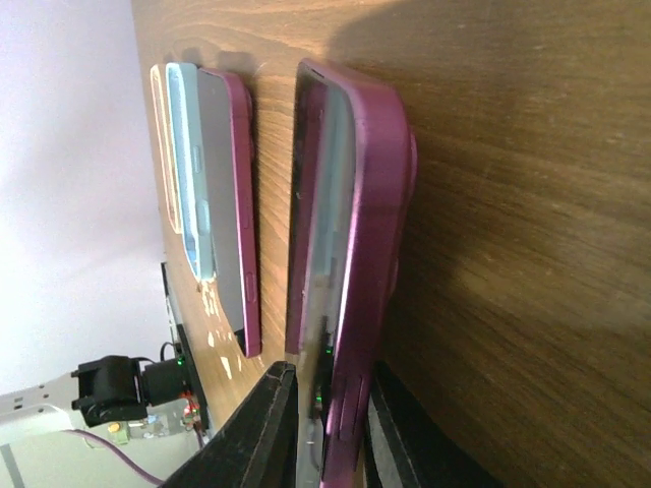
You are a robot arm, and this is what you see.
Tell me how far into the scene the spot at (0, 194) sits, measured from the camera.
It's about 0.666 m away.
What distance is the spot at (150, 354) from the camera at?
Its depth is about 0.932 m.
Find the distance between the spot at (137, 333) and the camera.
The camera is 0.894 m from the spot at (137, 333).
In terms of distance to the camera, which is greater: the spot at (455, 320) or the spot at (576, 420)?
the spot at (455, 320)
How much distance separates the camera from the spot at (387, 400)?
Roughly 0.071 m.
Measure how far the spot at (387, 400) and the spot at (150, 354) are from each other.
Straight line: 0.988 m.
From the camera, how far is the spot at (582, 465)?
Depth: 0.059 m.
